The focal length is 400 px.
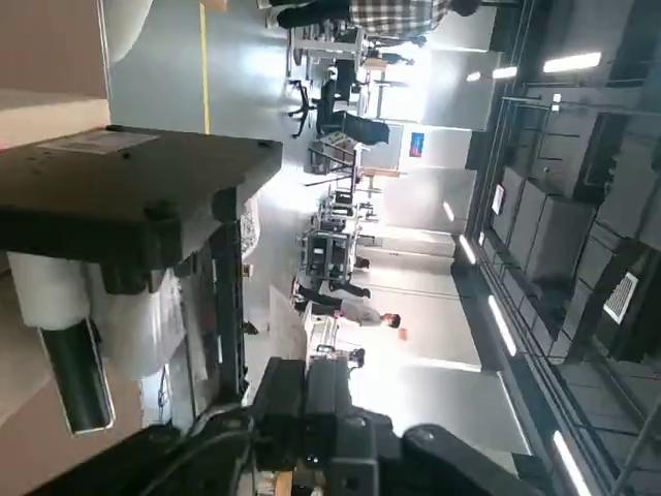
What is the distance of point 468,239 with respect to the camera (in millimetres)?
6987

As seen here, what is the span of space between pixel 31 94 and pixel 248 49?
286.5 cm

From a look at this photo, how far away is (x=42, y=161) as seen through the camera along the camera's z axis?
229 mm

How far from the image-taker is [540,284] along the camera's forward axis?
193.52 inches

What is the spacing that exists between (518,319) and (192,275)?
5.52 meters

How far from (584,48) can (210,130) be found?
458.2 cm

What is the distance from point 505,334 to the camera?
4.86 metres

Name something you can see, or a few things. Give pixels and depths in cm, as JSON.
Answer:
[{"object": "black label dispenser", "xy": [125, 197], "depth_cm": 18.6}]

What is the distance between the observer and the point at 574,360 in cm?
414.6

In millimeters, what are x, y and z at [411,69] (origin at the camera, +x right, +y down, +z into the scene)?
(1252, -2937, 6398)

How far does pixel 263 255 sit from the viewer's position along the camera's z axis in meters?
3.84

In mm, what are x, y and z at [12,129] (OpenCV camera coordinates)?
(-202, -77, 249)

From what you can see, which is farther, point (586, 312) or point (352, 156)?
point (352, 156)

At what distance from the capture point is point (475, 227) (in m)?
7.02

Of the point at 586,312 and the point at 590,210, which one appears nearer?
the point at 586,312

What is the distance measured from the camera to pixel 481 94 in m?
6.42

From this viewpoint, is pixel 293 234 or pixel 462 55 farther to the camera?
pixel 462 55

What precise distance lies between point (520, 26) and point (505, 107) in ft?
3.78
